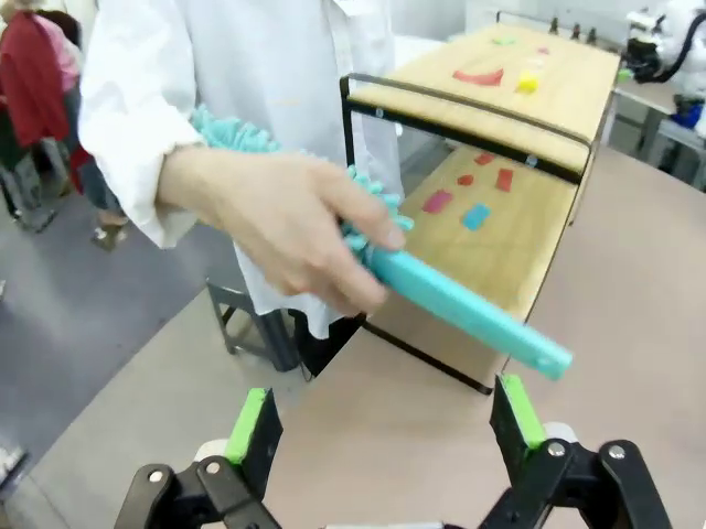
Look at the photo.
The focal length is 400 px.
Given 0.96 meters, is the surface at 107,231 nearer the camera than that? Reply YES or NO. NO.
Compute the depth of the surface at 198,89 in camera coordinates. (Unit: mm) 456
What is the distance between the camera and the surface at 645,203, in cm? 72.4
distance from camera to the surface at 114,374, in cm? 154.5
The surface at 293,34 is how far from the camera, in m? 0.460
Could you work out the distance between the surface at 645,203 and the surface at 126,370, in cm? 198.5
